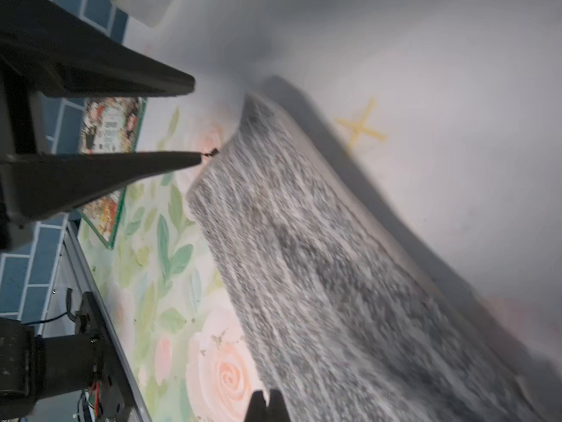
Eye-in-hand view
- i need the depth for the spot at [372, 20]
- Roughly 16.8cm.
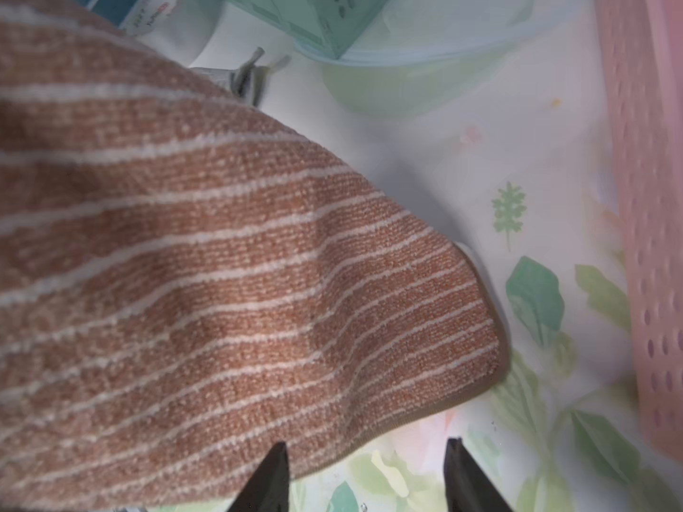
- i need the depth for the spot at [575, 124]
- Roughly 21.6cm.
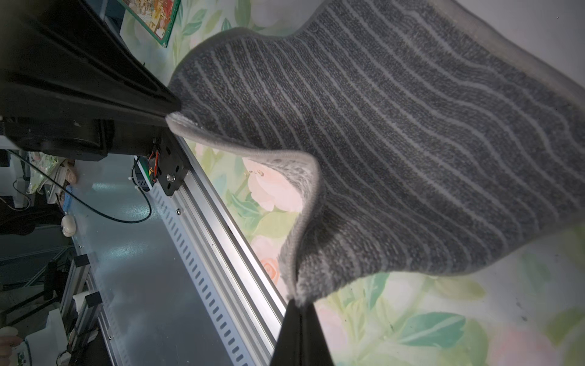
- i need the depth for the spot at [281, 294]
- Roughly 23.3cm.
